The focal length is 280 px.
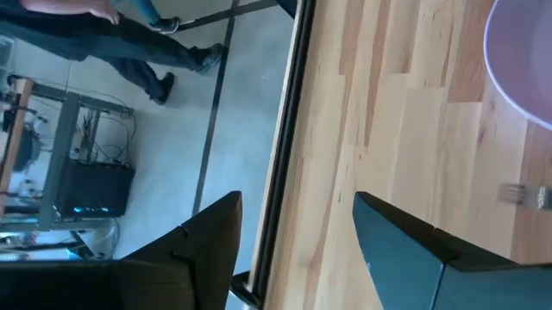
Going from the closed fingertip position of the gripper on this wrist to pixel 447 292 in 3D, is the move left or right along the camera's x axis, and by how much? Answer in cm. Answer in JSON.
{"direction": "right", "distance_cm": 2.6}

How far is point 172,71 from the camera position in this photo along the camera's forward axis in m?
2.268

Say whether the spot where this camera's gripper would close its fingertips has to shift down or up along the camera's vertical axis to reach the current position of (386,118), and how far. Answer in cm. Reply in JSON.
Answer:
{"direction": "up", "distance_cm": 7.7}

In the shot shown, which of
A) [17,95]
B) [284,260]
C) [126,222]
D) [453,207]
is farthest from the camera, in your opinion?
[126,222]

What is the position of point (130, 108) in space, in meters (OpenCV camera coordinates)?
(-1.380, -0.455, 2.597)

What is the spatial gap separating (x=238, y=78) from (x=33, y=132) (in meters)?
1.573

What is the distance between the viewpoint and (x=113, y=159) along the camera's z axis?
2465 millimetres

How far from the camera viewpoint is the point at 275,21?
166.4 cm

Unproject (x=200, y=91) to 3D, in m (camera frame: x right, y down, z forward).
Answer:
(-0.558, -0.473, 2.004)

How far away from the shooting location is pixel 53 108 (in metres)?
2.088

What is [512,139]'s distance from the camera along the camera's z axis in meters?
0.320

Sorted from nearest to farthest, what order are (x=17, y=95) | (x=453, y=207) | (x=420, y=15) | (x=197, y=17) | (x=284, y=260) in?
(x=453, y=207) → (x=420, y=15) → (x=284, y=260) → (x=17, y=95) → (x=197, y=17)

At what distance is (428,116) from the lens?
14.88 inches

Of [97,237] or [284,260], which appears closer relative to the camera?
[284,260]

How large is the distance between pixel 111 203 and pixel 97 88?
1480 mm

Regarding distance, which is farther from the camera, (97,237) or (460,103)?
(97,237)

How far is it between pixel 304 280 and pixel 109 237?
2.670 metres

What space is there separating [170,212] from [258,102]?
107.9 cm

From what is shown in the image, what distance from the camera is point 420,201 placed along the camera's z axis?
1.211 feet

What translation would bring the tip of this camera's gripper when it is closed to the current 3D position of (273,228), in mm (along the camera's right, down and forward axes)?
(-18, 106, 382)

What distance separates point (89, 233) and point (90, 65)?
1.929 meters

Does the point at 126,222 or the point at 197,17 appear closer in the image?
the point at 197,17

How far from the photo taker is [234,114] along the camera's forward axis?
1.763 m

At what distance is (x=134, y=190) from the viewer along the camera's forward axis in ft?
7.823

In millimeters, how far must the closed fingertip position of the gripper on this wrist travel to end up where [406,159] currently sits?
325

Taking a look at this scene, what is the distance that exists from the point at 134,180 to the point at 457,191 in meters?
2.528

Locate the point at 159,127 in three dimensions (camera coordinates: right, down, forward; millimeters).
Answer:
(-962, -248, 2266)
